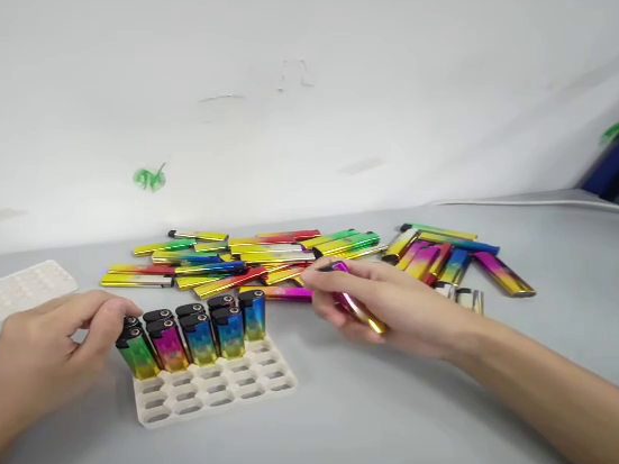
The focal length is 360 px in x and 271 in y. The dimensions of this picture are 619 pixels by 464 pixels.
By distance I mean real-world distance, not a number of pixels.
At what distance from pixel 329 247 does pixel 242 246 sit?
99mm

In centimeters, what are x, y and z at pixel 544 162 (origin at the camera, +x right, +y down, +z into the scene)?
(31.0, -11.9, 62.2)

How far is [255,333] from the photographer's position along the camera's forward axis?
29.0 cm

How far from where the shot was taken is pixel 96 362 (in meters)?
0.18

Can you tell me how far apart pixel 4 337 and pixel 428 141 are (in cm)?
53.3

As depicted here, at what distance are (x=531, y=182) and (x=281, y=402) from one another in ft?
1.88

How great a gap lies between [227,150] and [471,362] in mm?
352

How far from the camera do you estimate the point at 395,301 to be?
250 millimetres

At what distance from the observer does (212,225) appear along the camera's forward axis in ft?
1.56

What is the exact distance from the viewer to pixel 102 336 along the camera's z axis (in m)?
0.18

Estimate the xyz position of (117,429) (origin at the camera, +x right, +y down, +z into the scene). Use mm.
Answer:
(-129, 181, 203)

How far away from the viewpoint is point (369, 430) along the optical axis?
24.0cm

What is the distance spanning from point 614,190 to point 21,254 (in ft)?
2.83

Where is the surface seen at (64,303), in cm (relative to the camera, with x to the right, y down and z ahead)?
(-14.9, 5.7, 18.7)

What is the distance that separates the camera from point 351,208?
0.56m

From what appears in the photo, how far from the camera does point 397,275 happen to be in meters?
0.28

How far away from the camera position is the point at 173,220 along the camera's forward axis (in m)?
0.45
